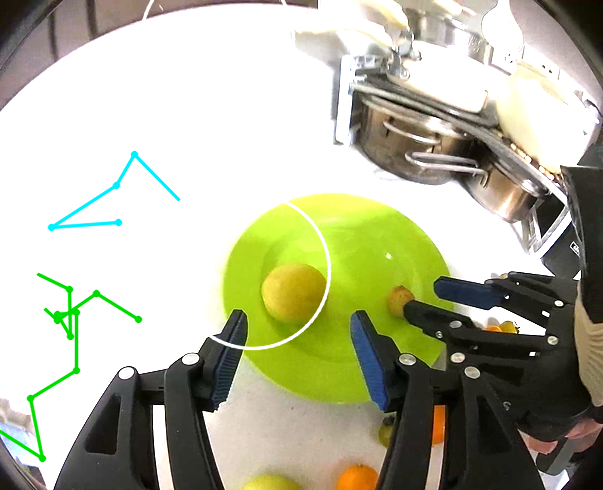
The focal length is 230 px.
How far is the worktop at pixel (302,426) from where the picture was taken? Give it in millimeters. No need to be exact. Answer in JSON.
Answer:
{"estimate_mm": 147}
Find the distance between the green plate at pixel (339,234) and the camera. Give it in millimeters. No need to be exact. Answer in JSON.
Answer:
{"estimate_mm": 254}
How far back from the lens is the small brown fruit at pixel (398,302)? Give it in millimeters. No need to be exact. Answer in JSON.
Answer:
{"estimate_mm": 184}
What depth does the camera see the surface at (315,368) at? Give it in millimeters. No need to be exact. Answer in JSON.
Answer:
{"estimate_mm": 164}
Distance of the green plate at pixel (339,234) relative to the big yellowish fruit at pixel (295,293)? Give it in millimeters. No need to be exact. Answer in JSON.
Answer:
{"estimate_mm": 111}
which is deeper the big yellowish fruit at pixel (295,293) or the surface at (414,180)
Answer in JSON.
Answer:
{"estimate": "surface at (414,180)"}
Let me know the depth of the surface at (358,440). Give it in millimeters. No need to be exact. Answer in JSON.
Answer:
{"estimate_mm": 137}
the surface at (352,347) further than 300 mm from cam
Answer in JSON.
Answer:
{"estimate": false}
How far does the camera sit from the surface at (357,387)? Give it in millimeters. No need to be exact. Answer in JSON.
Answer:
{"estimate_mm": 151}
